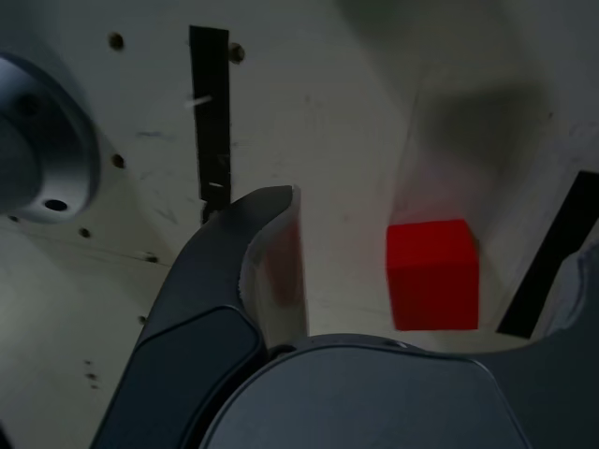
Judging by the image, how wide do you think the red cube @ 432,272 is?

3.9cm

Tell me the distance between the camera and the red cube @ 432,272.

16.4cm

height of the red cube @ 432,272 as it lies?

4.2cm

